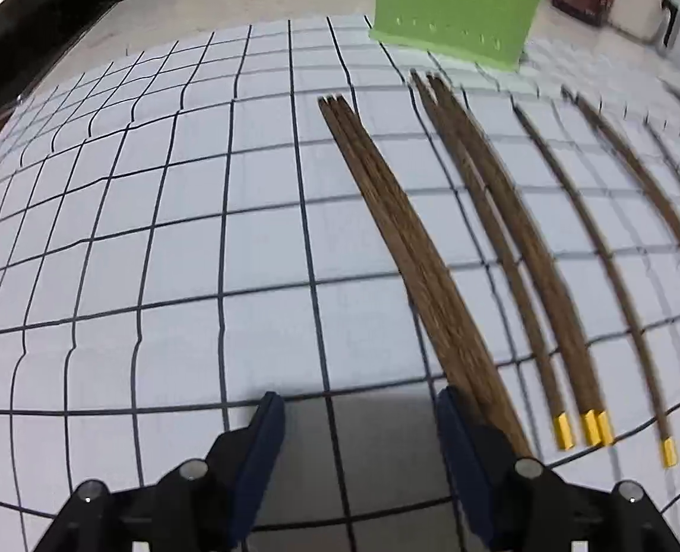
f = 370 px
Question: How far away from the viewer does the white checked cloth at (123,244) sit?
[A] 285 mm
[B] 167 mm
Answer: B

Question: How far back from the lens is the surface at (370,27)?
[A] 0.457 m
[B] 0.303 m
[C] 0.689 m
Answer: B

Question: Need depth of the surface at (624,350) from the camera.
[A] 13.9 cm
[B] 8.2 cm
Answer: A

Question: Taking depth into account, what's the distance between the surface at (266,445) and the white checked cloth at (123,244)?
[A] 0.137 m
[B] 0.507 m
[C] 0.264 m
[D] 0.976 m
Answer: A

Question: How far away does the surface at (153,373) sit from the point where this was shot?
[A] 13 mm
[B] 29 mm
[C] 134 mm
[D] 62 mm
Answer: C

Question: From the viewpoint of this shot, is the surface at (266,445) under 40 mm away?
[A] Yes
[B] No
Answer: B

